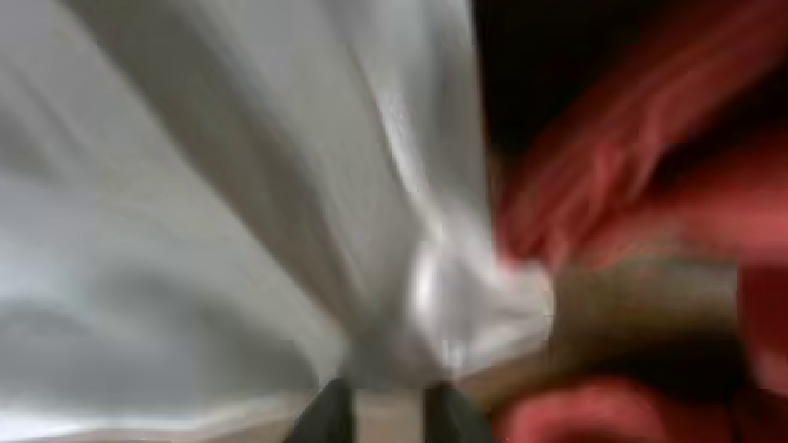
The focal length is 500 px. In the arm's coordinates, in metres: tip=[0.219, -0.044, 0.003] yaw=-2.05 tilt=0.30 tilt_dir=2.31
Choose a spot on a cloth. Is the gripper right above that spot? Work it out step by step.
Cloth: at (439, 308)
Spot straight below the gripper: (397, 322)
Offset right in the picture ≈ 0.008 m
Offset up in the picture ≈ 0.005 m
Picture right, in the arm's axes = (cos(yaw), sin(yaw)) = (cos(-2.05), sin(-2.05)) = (-0.461, -0.887)
Picture up, in the arm's axes = (-sin(yaw), cos(yaw)) = (0.887, -0.461)
Move = offset right × picture right + offset up × picture up = 0.008 × (-0.461, -0.887) + 0.005 × (0.887, -0.461) = (0.001, -0.009) m
Target = tip + move = (0.219, -0.044) + (0.001, -0.009) = (0.220, -0.053) m
Length of the move = √(0.001² + (-0.009)²) = 0.009 m
Lined up (within 0.02 m)? 0.009 < 0.02, so yes
